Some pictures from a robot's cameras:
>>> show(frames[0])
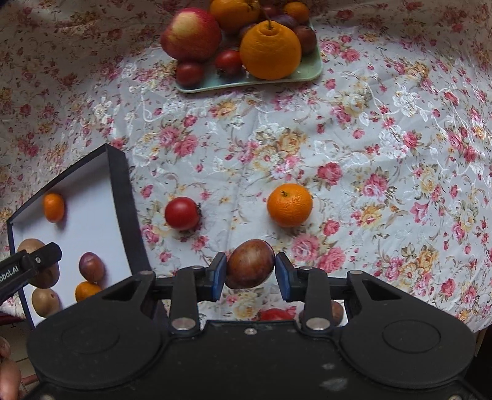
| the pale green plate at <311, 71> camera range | 236 mm |
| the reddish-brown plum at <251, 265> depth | 124 mm |
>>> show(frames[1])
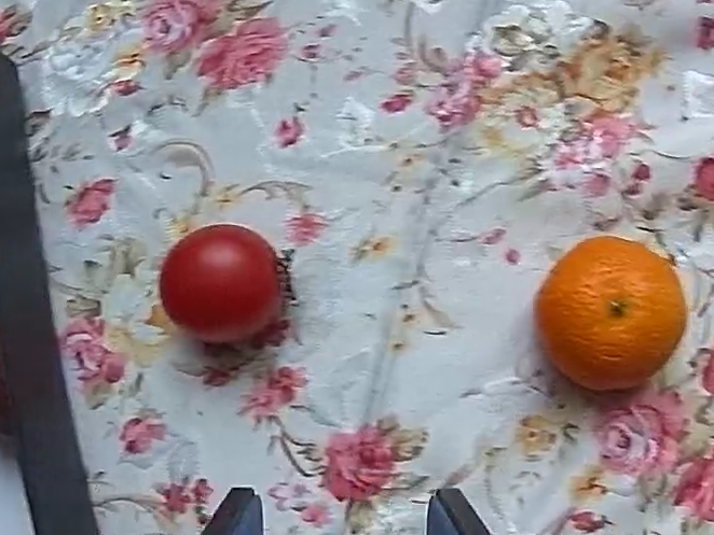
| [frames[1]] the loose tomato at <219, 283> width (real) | 36 mm |
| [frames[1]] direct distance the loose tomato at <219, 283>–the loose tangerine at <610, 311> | 102 mm |
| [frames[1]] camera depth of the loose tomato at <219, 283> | 214 mm |
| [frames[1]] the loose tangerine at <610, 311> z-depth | 192 mm |
